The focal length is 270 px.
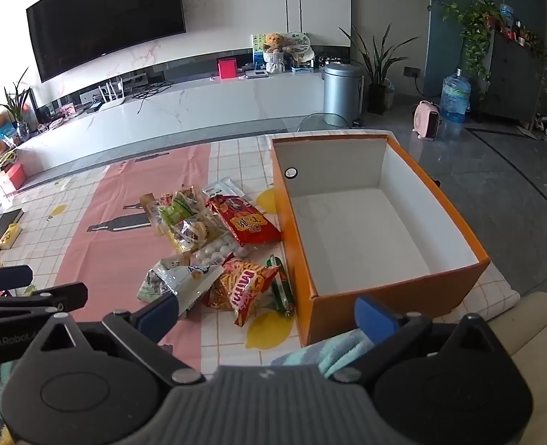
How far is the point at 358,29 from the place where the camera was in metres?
1.651

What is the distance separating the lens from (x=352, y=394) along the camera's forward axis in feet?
0.154

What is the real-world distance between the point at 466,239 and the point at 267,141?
52.4 cm

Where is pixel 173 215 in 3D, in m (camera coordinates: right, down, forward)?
(-0.156, -0.012, 0.408)

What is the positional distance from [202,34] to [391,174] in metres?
1.774

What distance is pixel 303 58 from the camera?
1.707 metres

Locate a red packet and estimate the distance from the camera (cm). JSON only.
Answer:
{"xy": [244, 223], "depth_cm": 40.9}

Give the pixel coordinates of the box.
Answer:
[301, 241]

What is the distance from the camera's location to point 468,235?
0.279m

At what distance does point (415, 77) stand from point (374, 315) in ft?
8.529

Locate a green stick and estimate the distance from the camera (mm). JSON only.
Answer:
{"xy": [283, 289], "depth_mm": 338}

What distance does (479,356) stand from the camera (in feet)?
0.169

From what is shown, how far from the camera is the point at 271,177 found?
1.849ft

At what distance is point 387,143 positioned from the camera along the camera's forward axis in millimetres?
455

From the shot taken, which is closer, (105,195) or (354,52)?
(105,195)

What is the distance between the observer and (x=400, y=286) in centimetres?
23.5

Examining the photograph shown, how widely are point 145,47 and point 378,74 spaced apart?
172.0 centimetres

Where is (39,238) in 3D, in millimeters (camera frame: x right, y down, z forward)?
(-542, 32, 461)

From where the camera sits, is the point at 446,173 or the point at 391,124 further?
the point at 391,124

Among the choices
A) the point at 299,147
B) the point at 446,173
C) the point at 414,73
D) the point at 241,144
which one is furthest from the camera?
the point at 414,73
